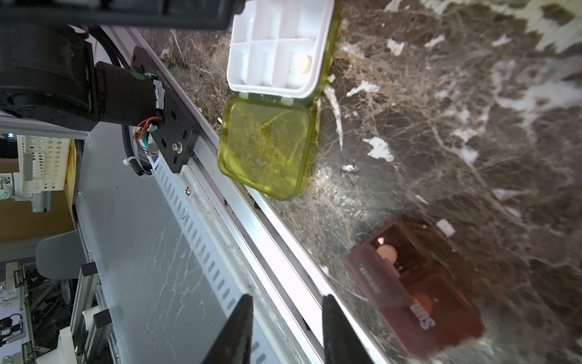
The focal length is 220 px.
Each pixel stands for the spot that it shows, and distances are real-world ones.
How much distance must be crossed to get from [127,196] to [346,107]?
40.2 centimetres

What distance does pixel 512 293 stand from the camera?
10.7 cm

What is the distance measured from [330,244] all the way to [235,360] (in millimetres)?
105

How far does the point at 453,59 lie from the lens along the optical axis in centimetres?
11.5

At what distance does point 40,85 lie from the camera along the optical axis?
0.580 ft

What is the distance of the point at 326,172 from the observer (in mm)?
159

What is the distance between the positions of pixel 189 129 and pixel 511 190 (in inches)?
10.42

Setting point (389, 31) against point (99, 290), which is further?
point (99, 290)

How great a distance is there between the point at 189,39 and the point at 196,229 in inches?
8.25

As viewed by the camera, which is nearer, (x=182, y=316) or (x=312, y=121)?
(x=312, y=121)

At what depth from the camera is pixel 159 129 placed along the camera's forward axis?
0.280 meters

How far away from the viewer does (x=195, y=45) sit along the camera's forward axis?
0.245 m

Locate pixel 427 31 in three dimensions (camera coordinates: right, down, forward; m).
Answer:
(0.075, -0.077, 0.121)

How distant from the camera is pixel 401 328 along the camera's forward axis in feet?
0.376

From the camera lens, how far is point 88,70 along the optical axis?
219 millimetres

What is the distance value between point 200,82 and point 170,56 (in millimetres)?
83

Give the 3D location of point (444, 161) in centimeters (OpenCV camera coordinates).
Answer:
(8.3, -1.0, 11.9)

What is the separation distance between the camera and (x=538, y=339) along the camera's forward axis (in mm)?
103

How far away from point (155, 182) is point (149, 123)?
85 mm

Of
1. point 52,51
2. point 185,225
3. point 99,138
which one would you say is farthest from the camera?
point 99,138

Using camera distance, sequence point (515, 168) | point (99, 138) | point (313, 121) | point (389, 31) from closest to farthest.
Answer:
point (515, 168) < point (389, 31) < point (313, 121) < point (99, 138)

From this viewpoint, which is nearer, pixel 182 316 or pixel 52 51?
pixel 52 51

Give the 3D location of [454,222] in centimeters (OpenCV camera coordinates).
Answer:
(8.7, 2.0, 11.8)
